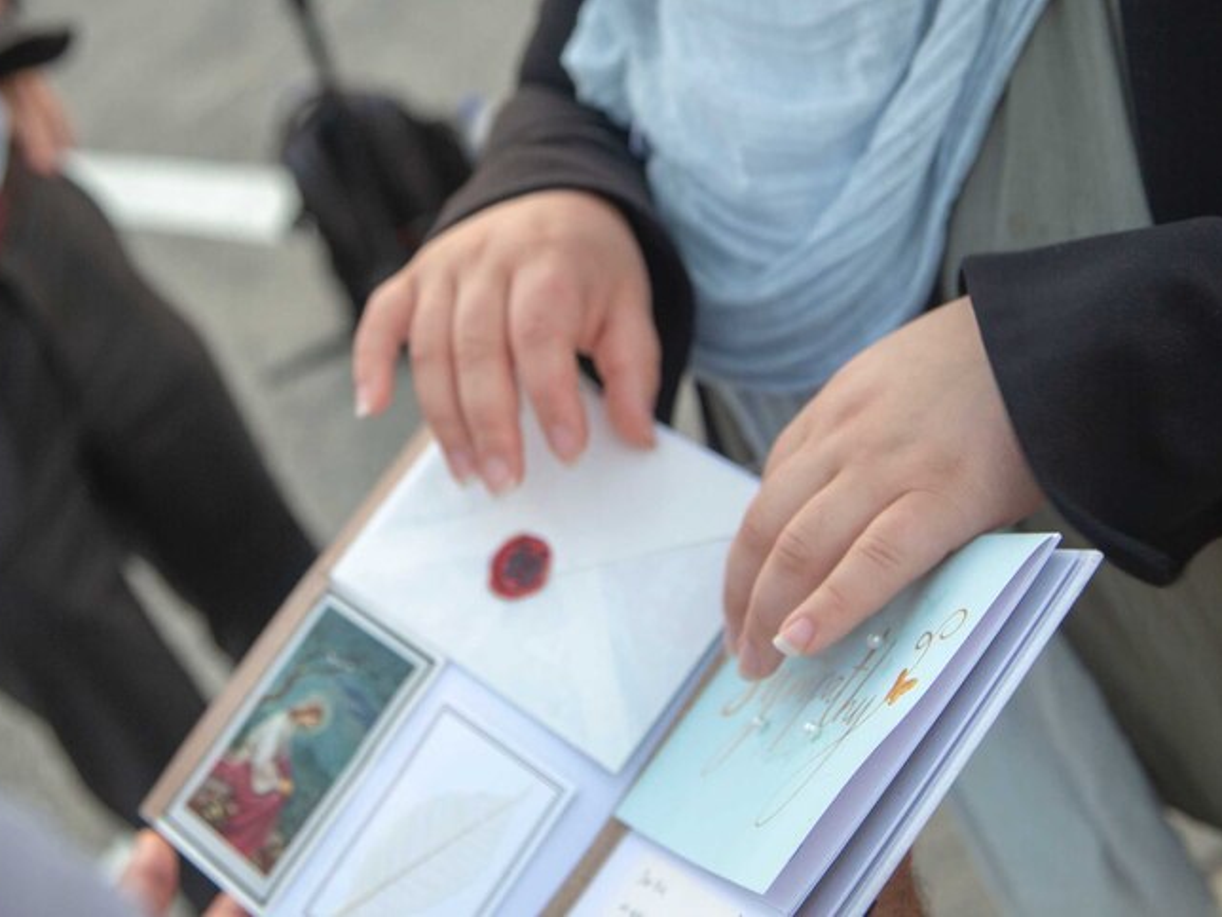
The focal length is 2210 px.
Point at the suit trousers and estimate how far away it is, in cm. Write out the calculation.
Location: (103, 496)
Endpoints: (74, 188), (131, 821)
Size in pixels = √((131 − 74)² + (821 − 188)²) = 636 px
True size ≈ 68.0 cm
Distance = focal length × true size / size in pixels = 2210 × 68.0 / 636 = 236.3 cm
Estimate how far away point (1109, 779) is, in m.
1.48
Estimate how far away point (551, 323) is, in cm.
146.5
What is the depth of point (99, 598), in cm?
232.3
